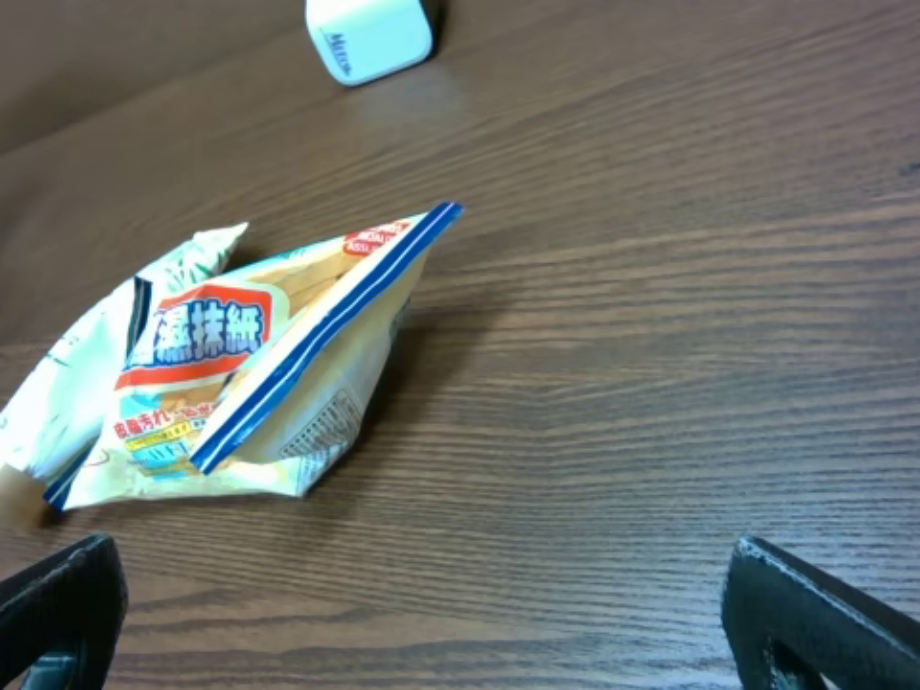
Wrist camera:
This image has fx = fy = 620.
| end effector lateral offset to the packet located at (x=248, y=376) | 2.5 inches to the left |
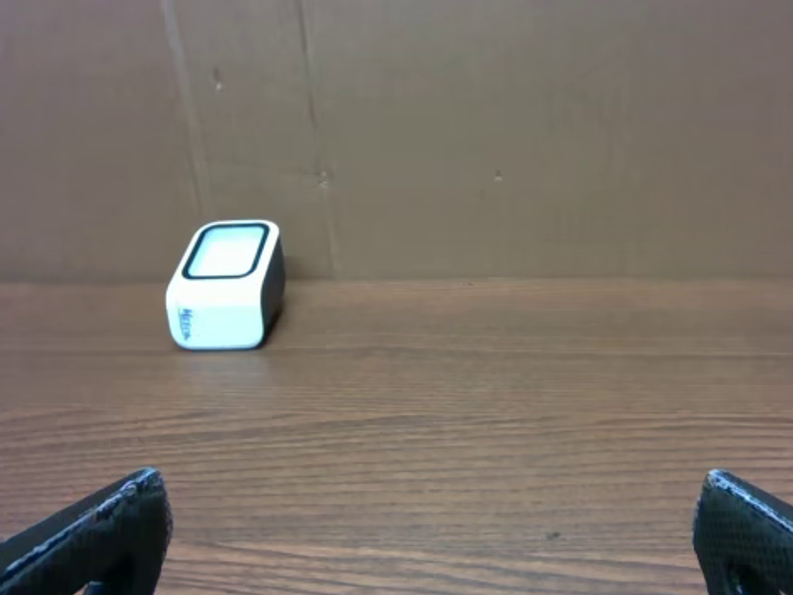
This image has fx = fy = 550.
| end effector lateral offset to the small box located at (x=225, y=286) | 7.4 inches to the left |
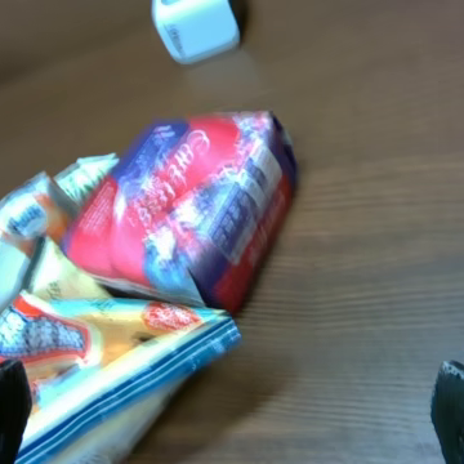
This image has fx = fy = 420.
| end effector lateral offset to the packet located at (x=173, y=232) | 1.2 inches to the left |
